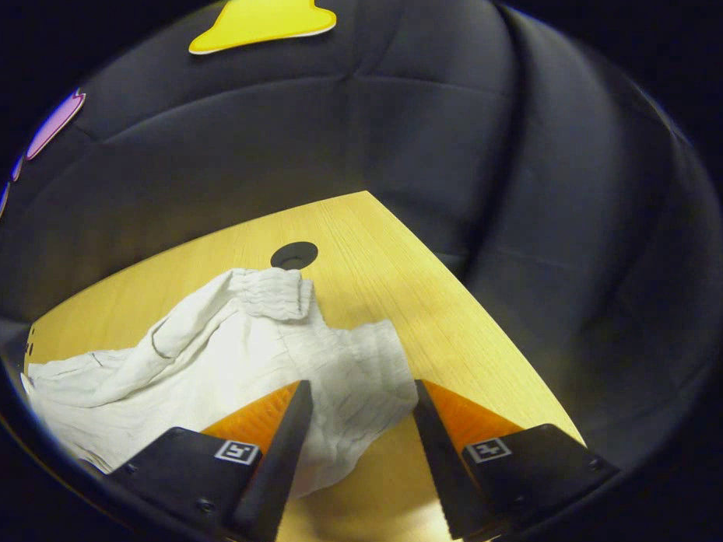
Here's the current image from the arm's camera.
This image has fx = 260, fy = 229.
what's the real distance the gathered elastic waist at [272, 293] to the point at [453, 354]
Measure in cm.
12.9 cm
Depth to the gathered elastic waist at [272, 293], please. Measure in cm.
14.5 cm
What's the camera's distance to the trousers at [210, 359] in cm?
13.7 cm
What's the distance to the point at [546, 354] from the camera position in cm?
33.3 cm
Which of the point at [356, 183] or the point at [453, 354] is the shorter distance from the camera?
the point at [453, 354]
